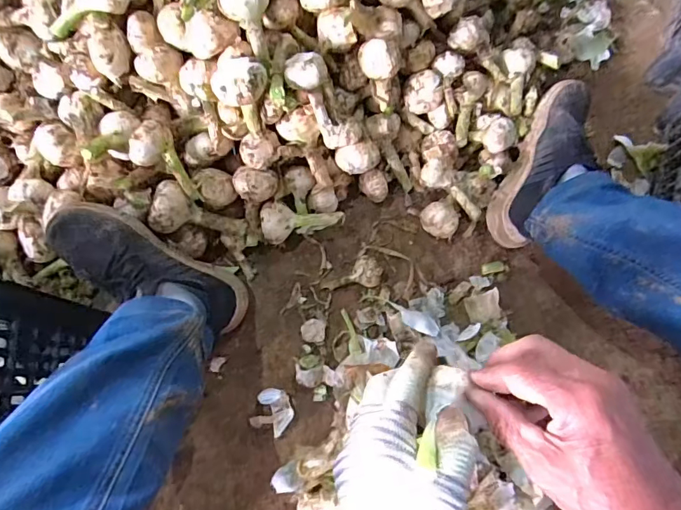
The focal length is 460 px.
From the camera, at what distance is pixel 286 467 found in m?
0.584

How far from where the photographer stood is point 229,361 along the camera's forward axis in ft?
2.062

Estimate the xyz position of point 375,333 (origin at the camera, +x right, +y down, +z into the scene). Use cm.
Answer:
(4.8, 10.9, 63.5)

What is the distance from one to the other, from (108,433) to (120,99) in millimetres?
451

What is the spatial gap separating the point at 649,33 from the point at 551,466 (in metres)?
0.869

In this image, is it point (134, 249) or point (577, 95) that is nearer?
point (134, 249)

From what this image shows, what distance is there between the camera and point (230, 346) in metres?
0.636

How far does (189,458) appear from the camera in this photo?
1.918 ft

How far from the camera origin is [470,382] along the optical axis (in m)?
0.324

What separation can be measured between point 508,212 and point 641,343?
0.845 ft

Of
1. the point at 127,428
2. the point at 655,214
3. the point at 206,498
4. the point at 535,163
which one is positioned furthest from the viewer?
the point at 535,163

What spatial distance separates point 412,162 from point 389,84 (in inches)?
5.01

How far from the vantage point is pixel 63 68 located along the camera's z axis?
579 mm

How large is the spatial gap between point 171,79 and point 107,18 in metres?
0.094

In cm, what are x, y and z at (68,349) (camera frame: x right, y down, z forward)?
(-33.4, 11.7, 56.4)

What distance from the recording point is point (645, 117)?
743 mm

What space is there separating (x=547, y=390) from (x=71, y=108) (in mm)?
616

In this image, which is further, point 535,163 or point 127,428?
point 535,163

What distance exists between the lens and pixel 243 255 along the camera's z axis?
26.22 inches

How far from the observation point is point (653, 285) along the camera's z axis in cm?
48.1

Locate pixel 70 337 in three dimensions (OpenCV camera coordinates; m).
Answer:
(-0.337, 0.103, 0.572)

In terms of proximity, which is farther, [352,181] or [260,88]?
[352,181]

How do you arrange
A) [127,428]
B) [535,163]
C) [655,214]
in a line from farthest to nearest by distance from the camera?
[535,163], [655,214], [127,428]
